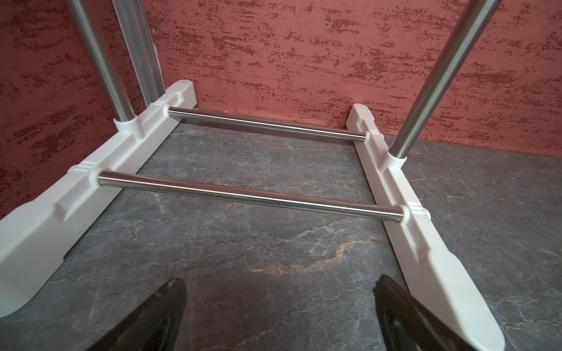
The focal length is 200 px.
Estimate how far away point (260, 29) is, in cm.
35.4
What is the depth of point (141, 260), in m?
0.193
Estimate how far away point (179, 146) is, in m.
0.324
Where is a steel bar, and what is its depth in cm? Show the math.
Pixel: (108, 178)
Endpoints: (97, 177), (403, 215)
Size in the image = √((403 - 97)² + (215 - 177)²) = 308 px
Real size ≈ 33.7 cm
Depth = focal length · real size / size in the image = 200 · 33.7 / 308 = 21.9 cm
